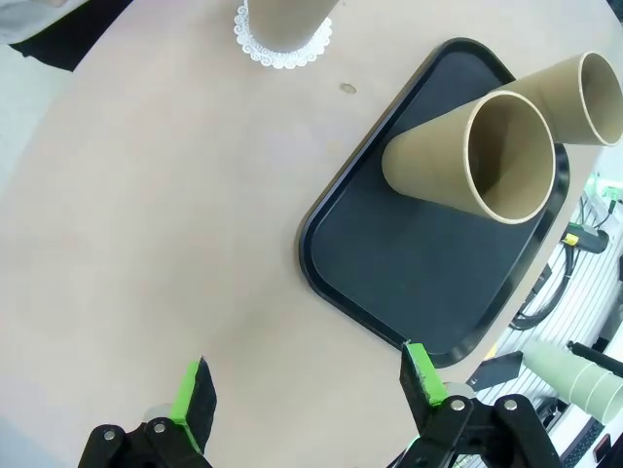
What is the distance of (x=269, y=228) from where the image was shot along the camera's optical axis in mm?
335

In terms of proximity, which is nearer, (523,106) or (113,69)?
(523,106)

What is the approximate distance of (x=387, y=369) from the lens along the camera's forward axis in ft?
1.262

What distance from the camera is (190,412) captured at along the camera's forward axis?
100 mm

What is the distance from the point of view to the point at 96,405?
32.7 centimetres

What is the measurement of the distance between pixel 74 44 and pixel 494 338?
2.002 feet

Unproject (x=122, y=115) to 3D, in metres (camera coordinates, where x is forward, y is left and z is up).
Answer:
(0.291, 0.180, 0.117)

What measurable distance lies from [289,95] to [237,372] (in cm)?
28.8

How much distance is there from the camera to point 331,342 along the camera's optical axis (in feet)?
1.199

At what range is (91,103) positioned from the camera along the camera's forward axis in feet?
0.926

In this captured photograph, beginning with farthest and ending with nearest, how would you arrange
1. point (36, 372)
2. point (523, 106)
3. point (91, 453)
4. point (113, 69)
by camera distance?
1. point (36, 372)
2. point (113, 69)
3. point (523, 106)
4. point (91, 453)

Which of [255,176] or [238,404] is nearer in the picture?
[255,176]

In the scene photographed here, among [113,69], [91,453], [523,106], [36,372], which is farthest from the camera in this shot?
[36,372]

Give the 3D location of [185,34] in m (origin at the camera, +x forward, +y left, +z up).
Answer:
(0.289, 0.121, 0.198)

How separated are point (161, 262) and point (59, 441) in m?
0.307

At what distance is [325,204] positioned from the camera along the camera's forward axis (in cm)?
32.7

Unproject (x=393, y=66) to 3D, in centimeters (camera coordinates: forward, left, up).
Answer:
(33.2, -8.8, 17.9)

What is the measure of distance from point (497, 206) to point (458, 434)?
0.201 m

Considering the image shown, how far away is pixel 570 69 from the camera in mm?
210

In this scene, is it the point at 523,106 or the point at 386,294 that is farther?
the point at 386,294

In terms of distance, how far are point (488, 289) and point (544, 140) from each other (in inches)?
9.28

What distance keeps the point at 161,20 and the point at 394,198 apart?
30.1 cm

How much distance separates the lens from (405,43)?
1.083 feet
